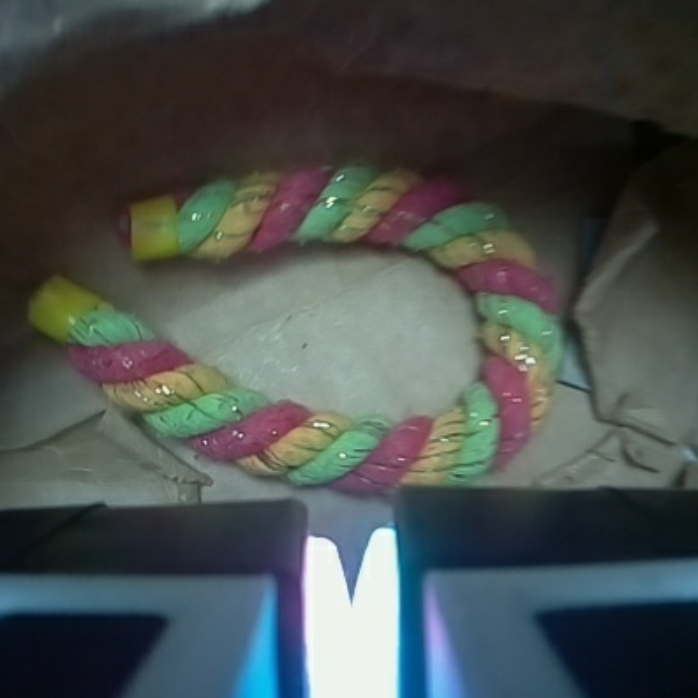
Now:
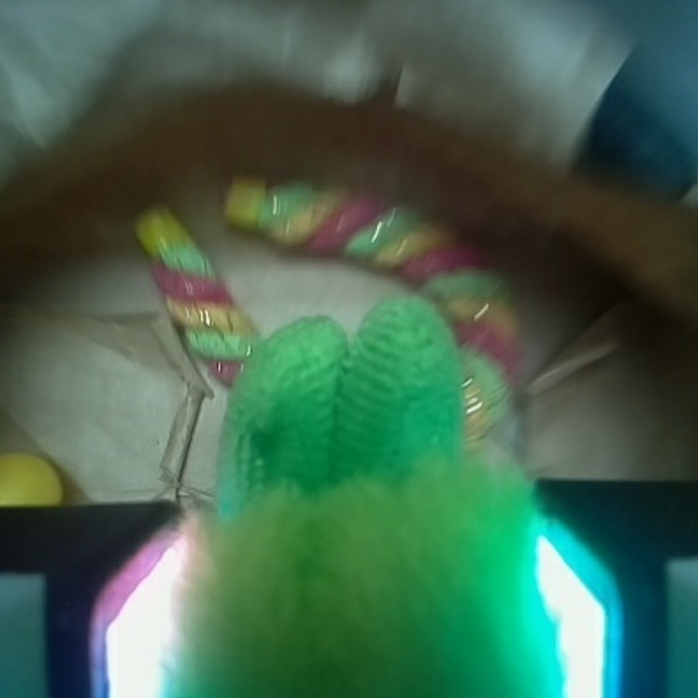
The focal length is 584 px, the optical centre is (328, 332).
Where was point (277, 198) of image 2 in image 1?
[192, 206]
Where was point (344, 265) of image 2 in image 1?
[301, 257]
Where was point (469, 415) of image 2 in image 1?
[526, 373]
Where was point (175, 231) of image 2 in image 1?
[79, 300]
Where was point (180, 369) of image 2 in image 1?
[157, 466]
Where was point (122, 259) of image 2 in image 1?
[30, 363]
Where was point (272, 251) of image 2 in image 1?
[208, 275]
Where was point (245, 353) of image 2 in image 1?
[231, 411]
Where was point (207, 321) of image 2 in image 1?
[166, 394]
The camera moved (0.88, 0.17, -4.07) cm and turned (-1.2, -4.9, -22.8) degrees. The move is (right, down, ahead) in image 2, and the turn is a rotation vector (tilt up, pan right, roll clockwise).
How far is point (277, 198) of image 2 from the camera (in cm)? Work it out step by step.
Match in image 1: (192, 206)
Lens distortion: small
Corrected for the turn = (192, 206) rotated by (1.2, 4.9, 22.8) degrees = (303, 162)
Disparity in y = 162 - 198 = -36 px
Pixels from centre = 162 - 332 = -170 px
Depth = (focal length × move down - pixels from centre × move ahead) / disparity = (584 × 0.17 - (-170) × (-4.07)) / (-36) = (99.28 - 691.9) / (-36) = -592.62 / (-36) = 16.5 cm
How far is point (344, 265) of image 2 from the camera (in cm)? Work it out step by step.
Match in image 1: (301, 257)
Lens distortion: small
Corrected for the turn = (301, 257) rotated by (1.2, 4.9, 22.8) degrees = (383, 250)
Disparity in x = 383 - 344 = 39 px
Pixels from centre = 383 - 328 = 55 px
Depth = (focal length × move right - pixels from centre × move ahead) / disparity = (584 × 0.88 - 55 × (-4.07)) / 39 = (513.92 - (-223.85)) / 39 = 737.77 / 39 = 18.9 cm
